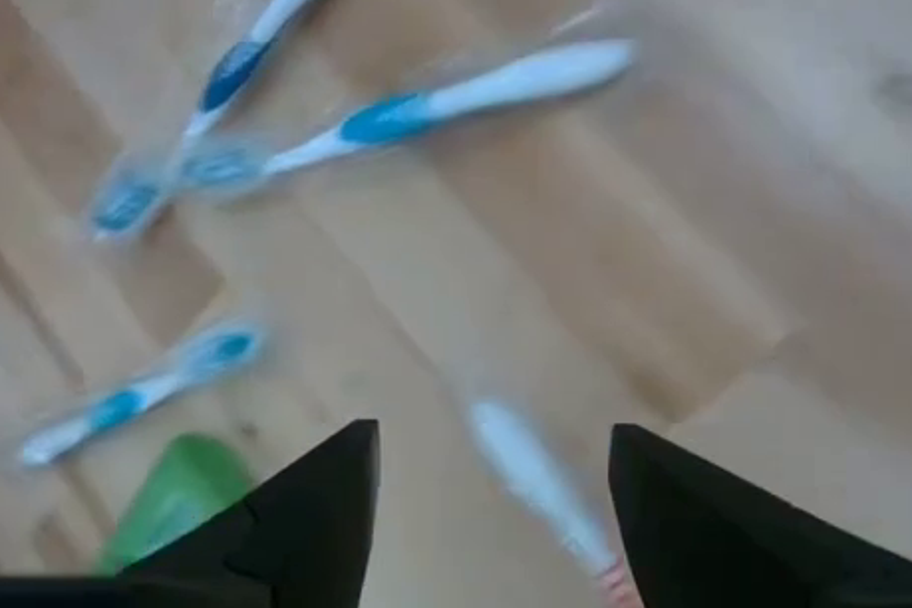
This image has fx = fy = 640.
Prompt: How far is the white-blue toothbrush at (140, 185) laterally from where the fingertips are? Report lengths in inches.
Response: Left 5.0 in

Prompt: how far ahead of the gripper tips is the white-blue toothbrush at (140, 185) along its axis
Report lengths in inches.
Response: Around 6.3 in

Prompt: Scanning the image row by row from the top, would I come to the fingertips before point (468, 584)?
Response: Yes

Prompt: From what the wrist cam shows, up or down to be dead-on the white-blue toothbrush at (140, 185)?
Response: Up

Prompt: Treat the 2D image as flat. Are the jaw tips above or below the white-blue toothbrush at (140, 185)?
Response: Below

